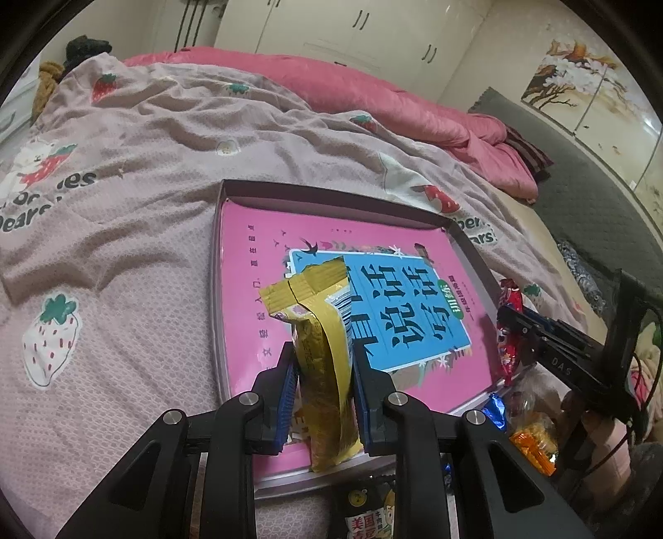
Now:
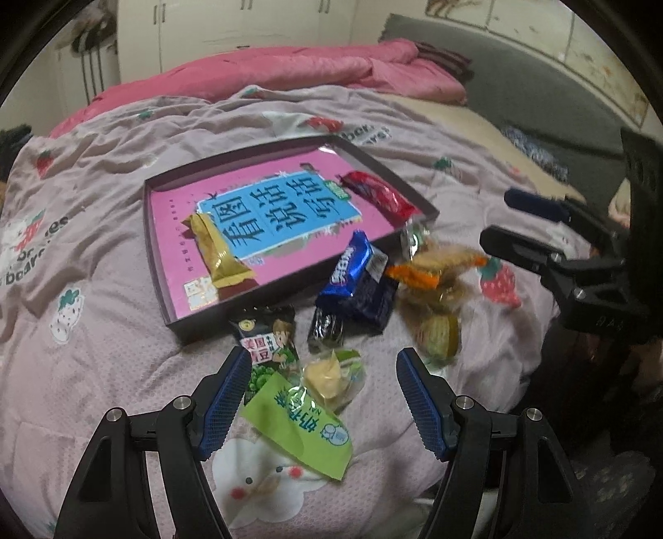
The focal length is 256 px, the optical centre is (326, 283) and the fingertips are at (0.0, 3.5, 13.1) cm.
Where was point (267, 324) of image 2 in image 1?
[379, 497]
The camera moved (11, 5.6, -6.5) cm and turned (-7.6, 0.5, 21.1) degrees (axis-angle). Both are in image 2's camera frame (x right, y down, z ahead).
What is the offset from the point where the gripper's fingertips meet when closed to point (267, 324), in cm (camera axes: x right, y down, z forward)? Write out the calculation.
Match in image 1: (379, 497)
Lens distortion: too large to triangulate
Depth: about 18.4 cm
Right of the camera = (x - centre x) * depth / focal length = (267 - 326) * 18.4 / 256 = -4.2 cm
Down from the camera = (y - centre y) * depth / focal length = (324 - 283) * 18.4 / 256 = 2.9 cm
From the fingertips = (right, down, depth) - fingertips = (-4.2, 2.9, 18.4) - (0.0, 3.5, 13.1) = (-4.2, -0.6, 5.3) cm
Between the fingers? no
